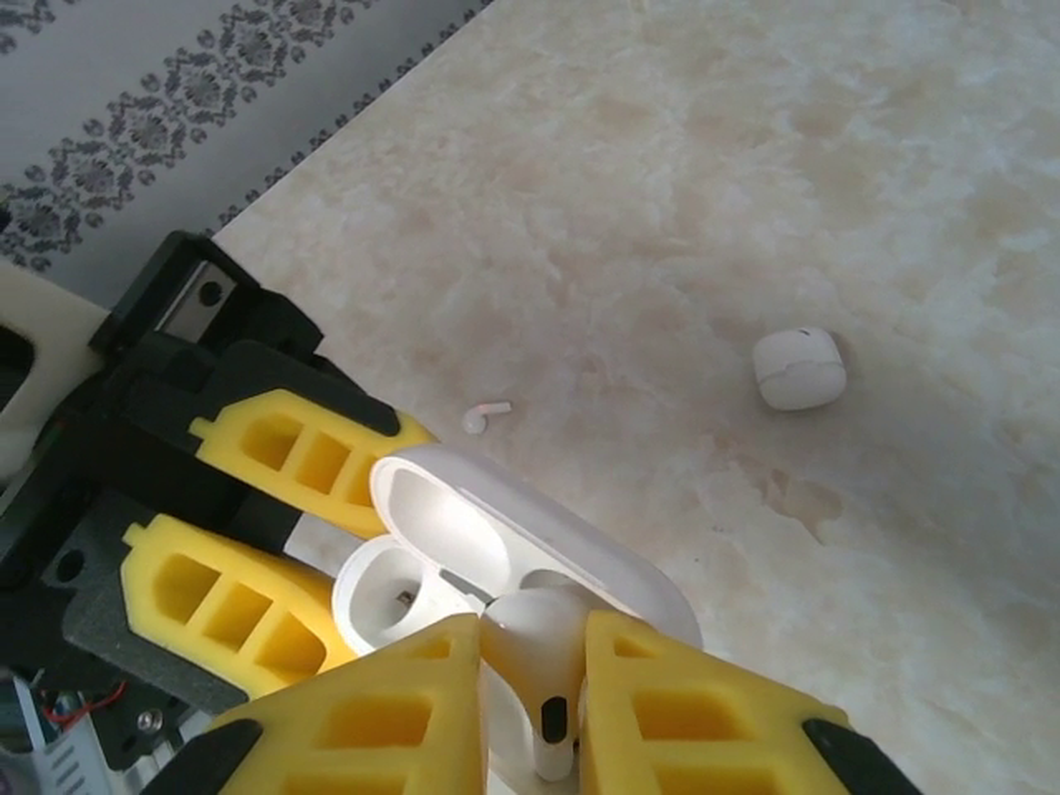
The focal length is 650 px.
**Question:** To put the loose earbud where the closed case at [799, 368] is, should it go right or left in the photo?
**Answer:** right

**Question:** From this view, does the closed case at [799, 368] appear wider than 1 inch?
**Answer:** yes

